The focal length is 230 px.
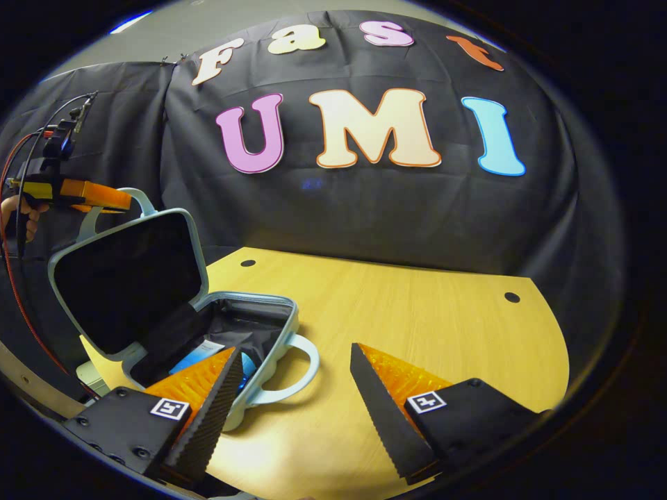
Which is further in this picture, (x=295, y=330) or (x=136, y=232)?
(x=295, y=330)

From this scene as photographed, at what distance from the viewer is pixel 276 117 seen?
1.997 feet

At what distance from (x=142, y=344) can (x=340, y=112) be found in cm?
86.1

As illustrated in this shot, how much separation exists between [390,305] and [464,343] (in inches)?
8.54

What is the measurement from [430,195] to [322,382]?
2.049ft

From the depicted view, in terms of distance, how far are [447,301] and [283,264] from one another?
0.53 m

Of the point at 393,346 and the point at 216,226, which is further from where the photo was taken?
the point at 216,226

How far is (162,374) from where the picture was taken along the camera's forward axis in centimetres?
25.8

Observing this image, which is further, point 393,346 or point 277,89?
point 277,89

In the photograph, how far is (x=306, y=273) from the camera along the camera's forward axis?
26.90 inches

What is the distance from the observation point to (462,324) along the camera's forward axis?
432mm

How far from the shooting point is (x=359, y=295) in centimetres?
56.7

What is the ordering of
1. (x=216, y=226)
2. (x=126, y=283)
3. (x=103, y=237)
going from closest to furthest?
1. (x=103, y=237)
2. (x=126, y=283)
3. (x=216, y=226)

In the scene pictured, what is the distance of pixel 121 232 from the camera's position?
0.23 metres

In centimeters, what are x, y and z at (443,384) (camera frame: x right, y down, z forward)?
(6.1, 7.5, 8.4)

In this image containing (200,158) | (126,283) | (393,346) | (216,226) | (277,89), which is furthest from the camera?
(216,226)

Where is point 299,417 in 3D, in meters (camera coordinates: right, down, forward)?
(-0.035, 0.276, 0.237)

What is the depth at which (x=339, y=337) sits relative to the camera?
419 millimetres

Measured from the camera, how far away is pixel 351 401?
0.27 meters

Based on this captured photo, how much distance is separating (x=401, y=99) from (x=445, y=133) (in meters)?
0.18

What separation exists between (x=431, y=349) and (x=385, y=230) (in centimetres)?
44.0

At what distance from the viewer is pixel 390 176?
25.11 inches

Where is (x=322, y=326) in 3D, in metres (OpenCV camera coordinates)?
(-0.020, 0.185, 0.450)
